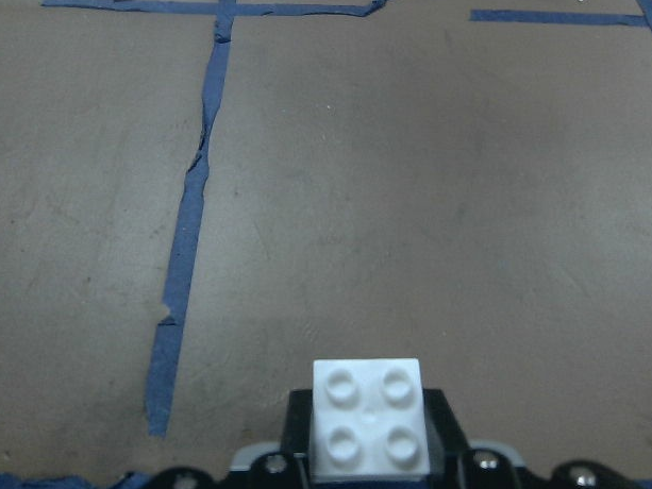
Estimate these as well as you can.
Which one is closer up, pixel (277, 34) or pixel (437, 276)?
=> pixel (437, 276)
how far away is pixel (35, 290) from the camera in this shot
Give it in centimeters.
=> 19.4
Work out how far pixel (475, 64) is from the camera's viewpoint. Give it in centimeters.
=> 25.7
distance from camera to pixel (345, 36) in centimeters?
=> 26.6
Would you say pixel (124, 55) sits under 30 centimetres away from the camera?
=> yes
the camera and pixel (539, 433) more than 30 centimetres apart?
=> no
